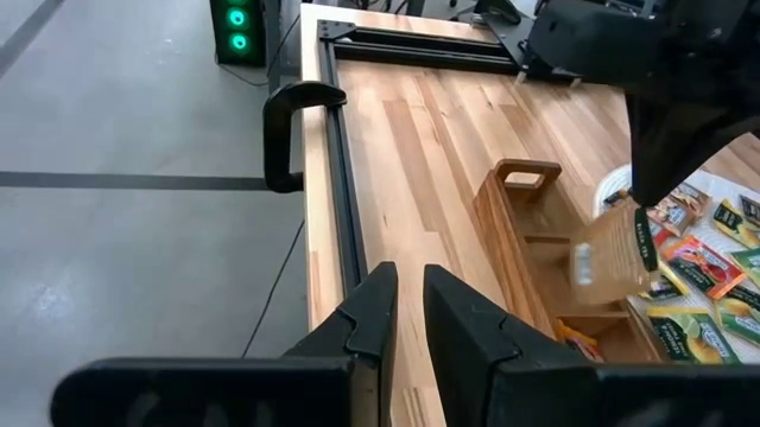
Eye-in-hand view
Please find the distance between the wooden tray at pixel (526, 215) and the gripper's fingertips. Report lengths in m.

Close to 0.347 m.

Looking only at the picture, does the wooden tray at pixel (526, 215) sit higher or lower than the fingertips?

The wooden tray at pixel (526, 215) is higher in the picture.

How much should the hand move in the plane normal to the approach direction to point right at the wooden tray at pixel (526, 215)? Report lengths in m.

Move 0.147 m to the right and 0.087 m down.

